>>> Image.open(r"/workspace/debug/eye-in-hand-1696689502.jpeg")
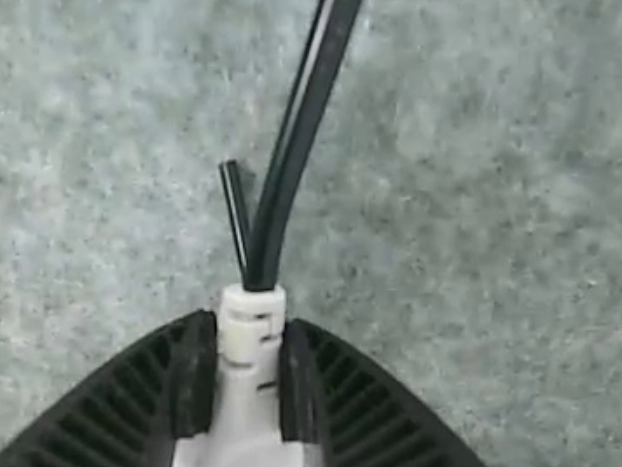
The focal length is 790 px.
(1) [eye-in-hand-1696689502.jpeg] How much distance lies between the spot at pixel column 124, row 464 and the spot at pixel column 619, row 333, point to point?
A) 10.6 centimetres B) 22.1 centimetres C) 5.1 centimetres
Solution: A
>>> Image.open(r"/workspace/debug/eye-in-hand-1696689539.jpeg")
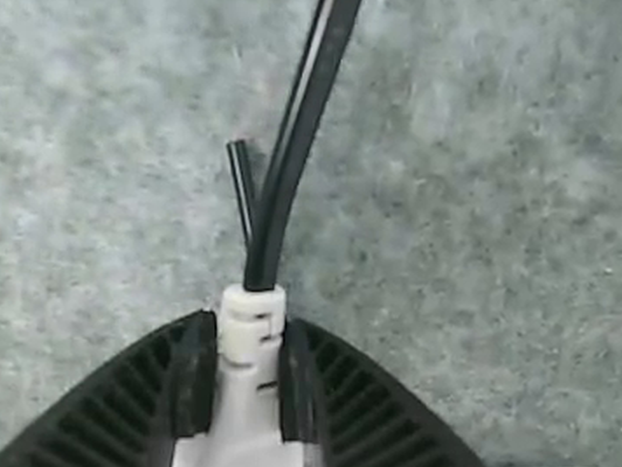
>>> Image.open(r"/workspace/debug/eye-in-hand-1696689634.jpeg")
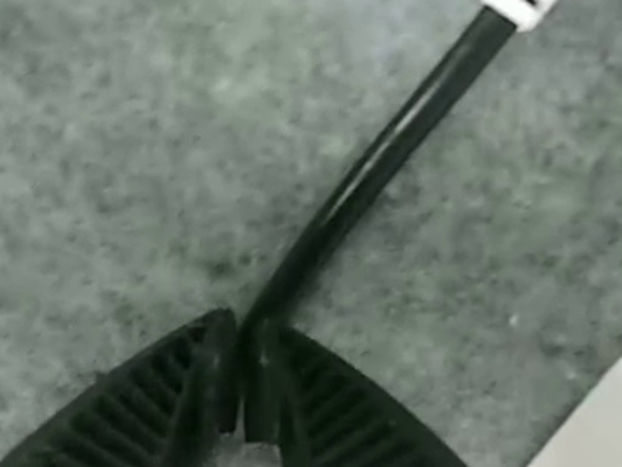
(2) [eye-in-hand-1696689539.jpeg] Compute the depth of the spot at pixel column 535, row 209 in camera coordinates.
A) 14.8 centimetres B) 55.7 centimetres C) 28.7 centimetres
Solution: A
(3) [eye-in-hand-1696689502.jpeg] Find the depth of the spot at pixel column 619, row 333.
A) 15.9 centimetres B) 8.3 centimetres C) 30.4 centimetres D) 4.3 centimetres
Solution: A
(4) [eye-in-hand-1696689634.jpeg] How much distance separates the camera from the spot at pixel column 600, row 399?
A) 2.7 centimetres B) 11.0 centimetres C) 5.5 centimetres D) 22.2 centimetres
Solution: B
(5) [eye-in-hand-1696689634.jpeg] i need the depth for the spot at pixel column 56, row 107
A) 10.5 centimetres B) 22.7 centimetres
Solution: A
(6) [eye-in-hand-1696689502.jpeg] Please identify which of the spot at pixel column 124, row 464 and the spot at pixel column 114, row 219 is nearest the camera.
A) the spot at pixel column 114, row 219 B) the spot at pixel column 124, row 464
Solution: B
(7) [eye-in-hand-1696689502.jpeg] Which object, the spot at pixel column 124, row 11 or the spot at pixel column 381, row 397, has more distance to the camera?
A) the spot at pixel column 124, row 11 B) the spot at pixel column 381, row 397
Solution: A
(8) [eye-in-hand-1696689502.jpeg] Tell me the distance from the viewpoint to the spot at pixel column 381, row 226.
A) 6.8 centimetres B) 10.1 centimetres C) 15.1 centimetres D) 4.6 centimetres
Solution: C
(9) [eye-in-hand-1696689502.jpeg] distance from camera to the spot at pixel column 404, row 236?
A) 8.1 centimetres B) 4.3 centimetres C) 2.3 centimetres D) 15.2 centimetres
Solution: D
